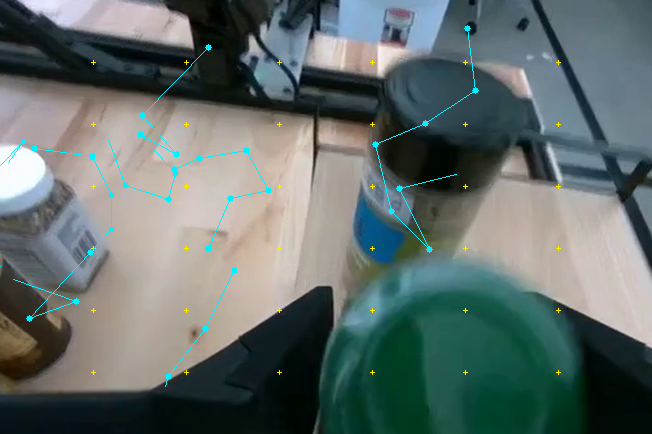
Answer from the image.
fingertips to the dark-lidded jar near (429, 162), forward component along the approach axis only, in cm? roughly 2.4 cm
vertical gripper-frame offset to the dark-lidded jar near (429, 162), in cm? up 3.3 cm
